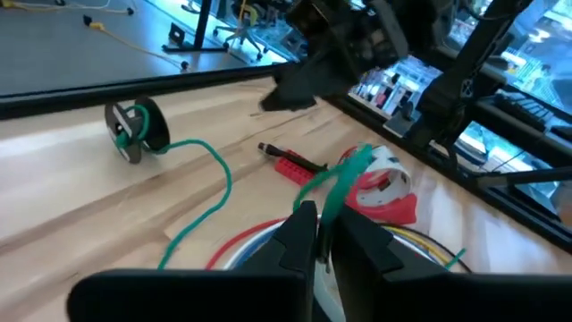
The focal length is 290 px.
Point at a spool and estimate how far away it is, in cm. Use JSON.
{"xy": [123, 121], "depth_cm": 29.9}
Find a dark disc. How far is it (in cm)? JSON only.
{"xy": [157, 138], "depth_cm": 31.3}
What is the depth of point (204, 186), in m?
0.33
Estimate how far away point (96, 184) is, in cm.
27.6
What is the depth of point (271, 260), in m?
0.06
